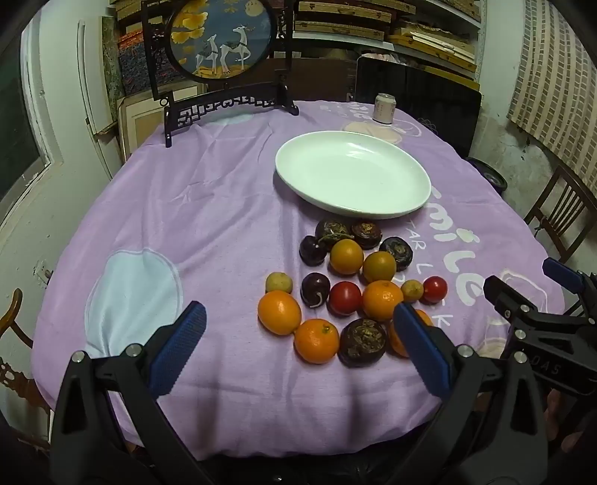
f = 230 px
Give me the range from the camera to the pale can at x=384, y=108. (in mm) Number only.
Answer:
570
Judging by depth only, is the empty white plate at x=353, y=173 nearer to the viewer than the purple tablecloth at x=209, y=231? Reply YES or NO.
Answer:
NO.
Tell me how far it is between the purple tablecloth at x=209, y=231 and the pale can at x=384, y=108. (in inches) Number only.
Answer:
23.7
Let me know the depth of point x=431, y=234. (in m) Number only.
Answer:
0.289
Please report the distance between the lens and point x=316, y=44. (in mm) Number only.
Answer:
993
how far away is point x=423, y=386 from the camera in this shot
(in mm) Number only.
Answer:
149
